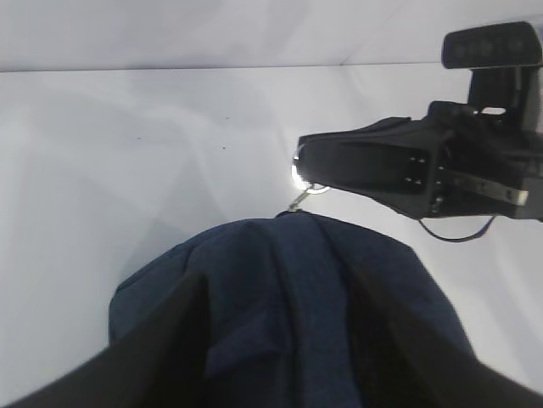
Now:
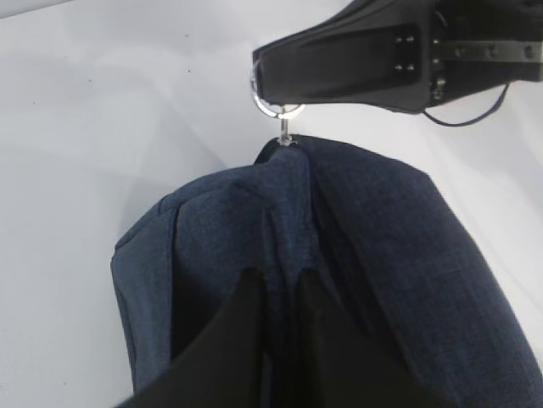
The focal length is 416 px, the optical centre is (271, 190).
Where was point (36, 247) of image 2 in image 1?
[48, 264]
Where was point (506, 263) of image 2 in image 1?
hidden
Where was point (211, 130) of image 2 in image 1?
[229, 194]
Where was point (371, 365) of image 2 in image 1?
on the gripper
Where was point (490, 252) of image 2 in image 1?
hidden
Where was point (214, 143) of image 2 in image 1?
[229, 205]
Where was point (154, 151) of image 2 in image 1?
[176, 201]
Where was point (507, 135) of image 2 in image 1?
[487, 261]
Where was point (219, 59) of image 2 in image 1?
[249, 135]
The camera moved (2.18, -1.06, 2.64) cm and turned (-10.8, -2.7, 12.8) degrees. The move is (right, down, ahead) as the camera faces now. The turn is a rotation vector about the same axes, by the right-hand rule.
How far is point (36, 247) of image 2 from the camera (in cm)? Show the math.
Same point in image 1: (48, 264)
Lens distortion: small
Corrected for the turn = (48, 264) rotated by (10.8, 2.7, -12.8) degrees = (90, 228)
Shift in x = 90 - 36 = 54 px
Pixels from centre = 90 - 271 = -181 px
Depth = (focal length * move right - pixels from centre * move ahead) / shift = (416 * 2.18 - (-181) * 2.64) / 54 = (906.88 - (-477.84)) / 54 = 1384.72 / 54 = 25.6 cm
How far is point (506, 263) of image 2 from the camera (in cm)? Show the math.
Same point in image 1: hidden, so can't triangulate
Depth by eye ≈ 40.6 cm
